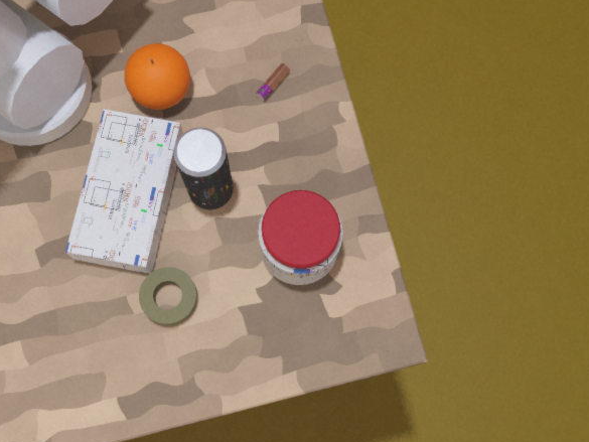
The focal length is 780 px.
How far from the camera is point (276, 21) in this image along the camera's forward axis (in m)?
0.978

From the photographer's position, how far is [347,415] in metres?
1.498

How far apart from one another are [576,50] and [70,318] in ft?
4.207

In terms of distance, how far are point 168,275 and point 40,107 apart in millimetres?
233

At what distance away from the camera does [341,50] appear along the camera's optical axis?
169.1 cm

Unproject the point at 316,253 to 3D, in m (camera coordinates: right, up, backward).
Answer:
(0.023, -0.033, -0.807)

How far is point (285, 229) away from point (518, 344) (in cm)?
88.3

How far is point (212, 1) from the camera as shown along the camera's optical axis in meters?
0.984

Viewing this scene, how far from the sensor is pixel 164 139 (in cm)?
89.2

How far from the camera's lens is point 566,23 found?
1.716 m

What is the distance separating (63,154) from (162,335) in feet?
0.812

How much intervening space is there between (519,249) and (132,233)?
961 millimetres

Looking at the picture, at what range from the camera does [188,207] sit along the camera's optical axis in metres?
0.915

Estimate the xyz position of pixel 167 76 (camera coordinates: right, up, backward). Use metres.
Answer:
(-0.143, 0.164, -0.886)

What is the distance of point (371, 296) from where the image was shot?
2.928 ft

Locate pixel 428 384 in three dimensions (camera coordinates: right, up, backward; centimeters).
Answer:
(25.9, -31.5, -151.5)

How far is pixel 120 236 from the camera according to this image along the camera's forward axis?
0.863 meters

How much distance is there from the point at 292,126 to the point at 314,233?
7.21 inches
